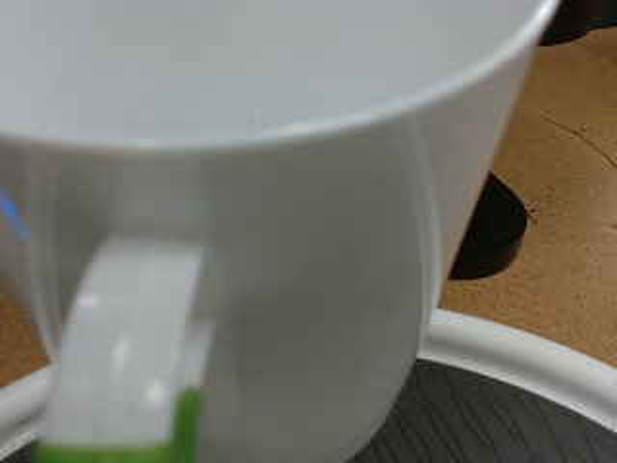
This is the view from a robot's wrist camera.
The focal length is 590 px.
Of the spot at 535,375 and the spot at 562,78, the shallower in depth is the spot at 535,375.
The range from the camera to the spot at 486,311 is 45.4cm.
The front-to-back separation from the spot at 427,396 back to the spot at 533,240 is 33.3cm.
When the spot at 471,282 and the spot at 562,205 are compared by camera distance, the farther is the spot at 562,205.
